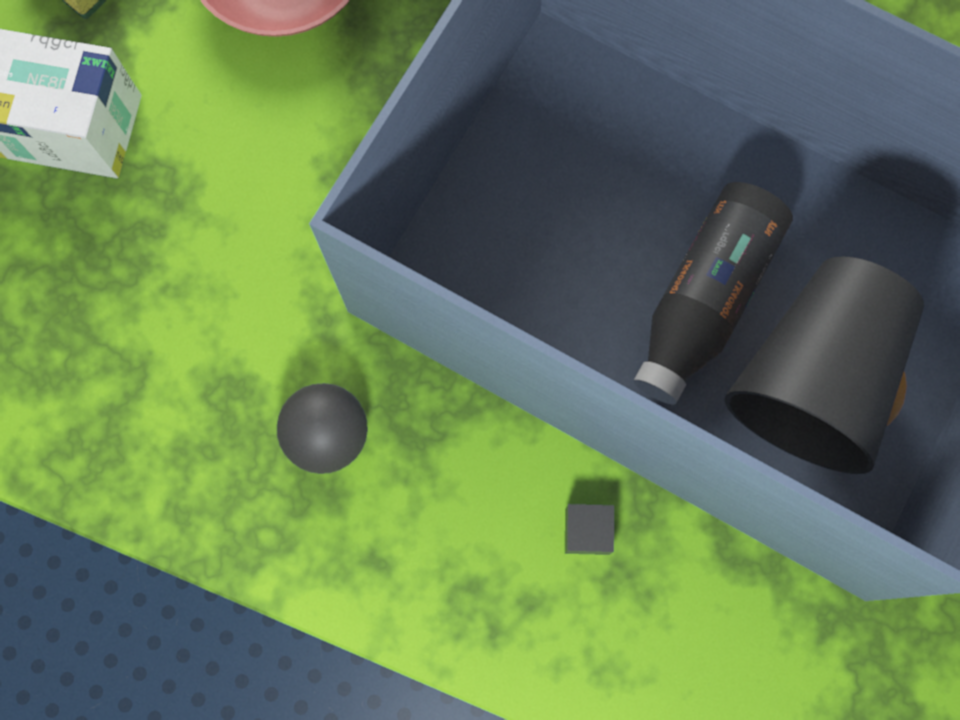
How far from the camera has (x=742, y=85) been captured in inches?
30.10

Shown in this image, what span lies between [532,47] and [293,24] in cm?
16.8

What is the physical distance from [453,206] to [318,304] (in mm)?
113

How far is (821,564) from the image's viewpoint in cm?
69.5

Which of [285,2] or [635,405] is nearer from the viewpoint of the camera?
[635,405]

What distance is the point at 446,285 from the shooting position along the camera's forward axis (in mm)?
771

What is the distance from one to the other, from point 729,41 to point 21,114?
449mm

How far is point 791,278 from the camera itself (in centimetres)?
77.0

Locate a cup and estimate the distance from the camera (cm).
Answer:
(832, 366), 61.4 cm

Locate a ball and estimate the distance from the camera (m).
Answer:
(322, 428), 0.696 m

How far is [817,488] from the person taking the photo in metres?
0.738

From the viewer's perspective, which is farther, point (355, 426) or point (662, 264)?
point (662, 264)

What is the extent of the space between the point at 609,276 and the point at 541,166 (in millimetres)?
90

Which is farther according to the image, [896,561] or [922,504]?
[922,504]

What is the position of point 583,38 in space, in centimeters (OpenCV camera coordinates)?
(7.3, -22.6, 81.2)

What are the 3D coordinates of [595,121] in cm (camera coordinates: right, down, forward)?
(8.0, -16.5, 79.7)

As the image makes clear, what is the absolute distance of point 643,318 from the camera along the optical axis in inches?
30.11

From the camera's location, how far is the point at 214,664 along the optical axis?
1.467 metres

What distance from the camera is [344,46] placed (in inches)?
32.11
